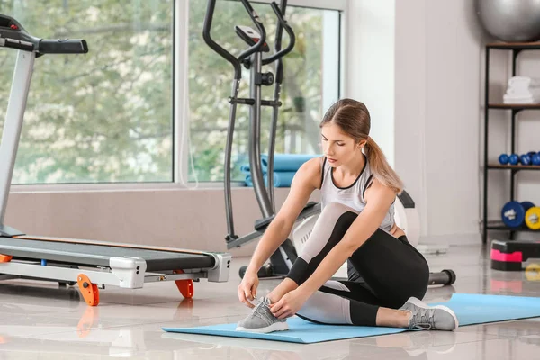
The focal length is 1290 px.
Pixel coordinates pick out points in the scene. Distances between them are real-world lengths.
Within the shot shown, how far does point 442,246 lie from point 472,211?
137 cm

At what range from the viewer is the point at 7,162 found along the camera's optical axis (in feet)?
20.3

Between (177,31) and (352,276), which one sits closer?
(352,276)

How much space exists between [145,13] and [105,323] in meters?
4.17

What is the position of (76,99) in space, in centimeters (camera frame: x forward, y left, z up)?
(802, 120, 50)

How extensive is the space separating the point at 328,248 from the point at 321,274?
13cm

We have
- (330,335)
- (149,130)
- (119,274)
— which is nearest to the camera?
(330,335)

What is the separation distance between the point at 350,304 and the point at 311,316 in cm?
15

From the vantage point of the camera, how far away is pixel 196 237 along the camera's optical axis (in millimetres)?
8316

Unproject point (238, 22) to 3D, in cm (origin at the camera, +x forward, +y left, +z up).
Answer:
(892, 22, 108)

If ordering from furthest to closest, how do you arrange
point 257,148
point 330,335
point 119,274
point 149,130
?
point 149,130
point 257,148
point 119,274
point 330,335

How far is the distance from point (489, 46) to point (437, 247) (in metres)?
1.88

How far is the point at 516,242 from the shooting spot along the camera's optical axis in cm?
742

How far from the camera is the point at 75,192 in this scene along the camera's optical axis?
761 cm

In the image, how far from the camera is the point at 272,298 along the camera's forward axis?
395cm

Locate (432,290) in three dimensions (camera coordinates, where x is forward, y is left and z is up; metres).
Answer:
(6.09, -0.77, -0.52)

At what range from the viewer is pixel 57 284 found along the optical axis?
6261 millimetres

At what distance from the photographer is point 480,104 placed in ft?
33.7

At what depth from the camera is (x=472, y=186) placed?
33.6ft

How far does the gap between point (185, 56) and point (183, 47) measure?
0.06 m

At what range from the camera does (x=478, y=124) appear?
1026 cm

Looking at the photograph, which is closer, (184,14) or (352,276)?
(352,276)

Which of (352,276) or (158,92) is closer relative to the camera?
(352,276)
